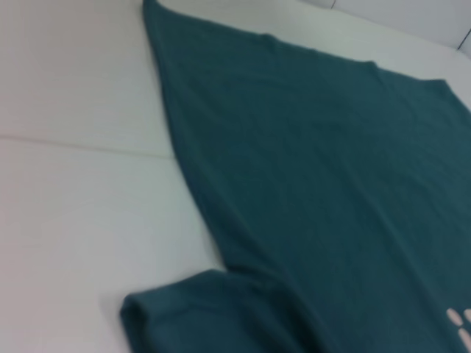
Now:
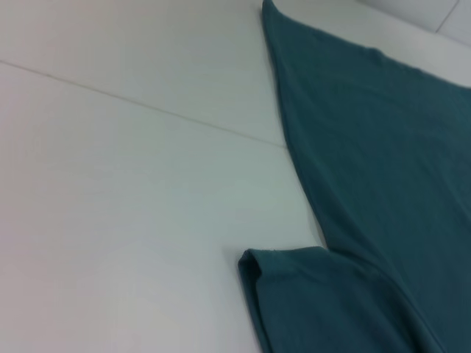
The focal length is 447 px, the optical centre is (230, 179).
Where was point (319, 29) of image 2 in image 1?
[208, 20]
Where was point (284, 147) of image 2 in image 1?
[173, 158]
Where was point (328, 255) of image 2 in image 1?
[223, 277]
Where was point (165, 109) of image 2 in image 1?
[25, 137]
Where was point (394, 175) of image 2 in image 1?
[293, 169]
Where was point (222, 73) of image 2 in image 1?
[97, 83]
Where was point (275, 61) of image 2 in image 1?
[159, 61]
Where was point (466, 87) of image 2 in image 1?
[362, 62]
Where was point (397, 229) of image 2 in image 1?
[298, 228]
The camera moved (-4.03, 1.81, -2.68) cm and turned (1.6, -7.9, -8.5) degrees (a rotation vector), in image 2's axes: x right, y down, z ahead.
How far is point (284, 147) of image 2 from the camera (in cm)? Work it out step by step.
Match in image 1: (173, 158)
Lens distortion: small
Corrected for the turn = (173, 158) rotated by (-1.6, 7.9, 8.5) degrees = (238, 167)
Disparity in x = 238 - 284 = -46 px
Pixels from centre = 238 - 230 = 8 px
Depth = (focal length · move right - pixels from centre · move ahead) / disparity = (447 · (-4.03) - 8 · (-2.68)) / (-46) = (-1801.41 - (-21.44)) / (-46) = -1779.97 / (-46) = 38.7 cm
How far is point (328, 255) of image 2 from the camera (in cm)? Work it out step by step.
Match in image 1: (223, 277)
Lens distortion: small
Corrected for the turn = (223, 277) rotated by (-1.6, 7.9, 8.5) degrees = (269, 293)
Disparity in x = 269 - 328 = -59 px
Pixels from centre = 269 - 230 = 39 px
Depth = (focal length · move right - pixels from centre · move ahead) / disparity = (447 · (-4.03) - 39 · (-2.68)) / (-59) = (-1801.41 - (-104.52)) / (-59) = -1696.89 / (-59) = 28.8 cm
